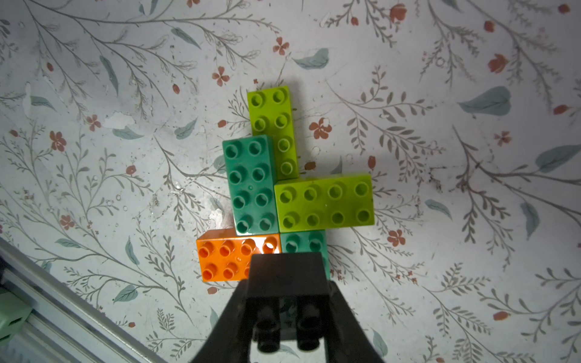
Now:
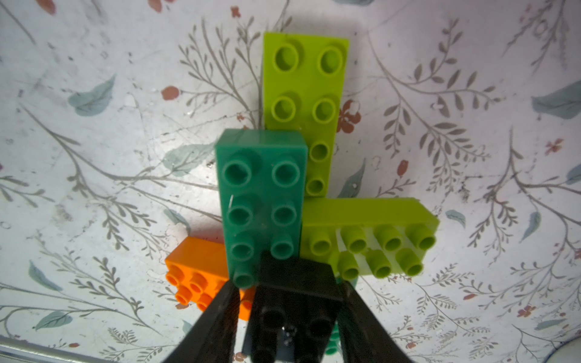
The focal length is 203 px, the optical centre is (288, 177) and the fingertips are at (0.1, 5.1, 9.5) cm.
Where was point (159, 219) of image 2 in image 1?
[206, 205]
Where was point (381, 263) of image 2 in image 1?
[334, 210]
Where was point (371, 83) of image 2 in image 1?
[334, 107]
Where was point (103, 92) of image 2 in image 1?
[190, 126]
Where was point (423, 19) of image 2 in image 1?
[358, 69]
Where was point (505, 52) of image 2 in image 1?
[421, 78]
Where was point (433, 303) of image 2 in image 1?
[456, 321]
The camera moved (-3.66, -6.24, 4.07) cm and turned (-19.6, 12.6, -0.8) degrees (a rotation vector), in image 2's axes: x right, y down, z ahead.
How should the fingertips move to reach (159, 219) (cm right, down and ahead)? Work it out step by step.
In image 1: (206, 205)
Lens distortion: small
Corrected for the turn = (206, 205) rotated by (19.6, -12.6, 0.8) degrees = (146, 132)
Disparity in y = 132 − 219 = -87 px
Pixels from centre = 132 − 177 = -45 px
Depth = (focal length × move down − pixels from centre × move ahead) ÷ disparity = (203 × (-6.24) − (-45) × 4.07) ÷ (-87) = (-1266.72 − (-183.15)) ÷ (-87) = -1083.57 ÷ (-87) = 12.5 cm
Right of the camera ≈ -7.9 cm
Down from the camera ≈ 2.4 cm
Offset = (right, down, depth) − fingertips = (-7.9, 2.4, 12.5) − (0.1, 5.1, 9.5) = (-8.0, -2.7, 3.0) cm
Between the fingers? no
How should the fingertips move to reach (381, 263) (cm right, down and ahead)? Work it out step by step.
In image 1: (334, 210)
Lens distortion: small
Corrected for the turn = (334, 210) rotated by (19.6, -12.6, 0.8) degrees = (288, 140)
Disparity in y = 140 − 263 = -123 px
Pixels from centre = 140 − 177 = -37 px
Depth = (focal length × move down − pixels from centre × move ahead) ÷ disparity = (203 × (-6.24) − (-37) × 4.07) ÷ (-123) = (-1266.72 − (-150.59)) ÷ (-123) = -1116.13 ÷ (-123) = 9.1 cm
Right of the camera ≈ 4.2 cm
Down from the camera ≈ 3.6 cm
Offset = (right, down, depth) − fingertips = (4.2, 3.6, 9.1) − (0.1, 5.1, 9.5) = (4.1, -1.5, -0.4) cm
Between the fingers? maybe
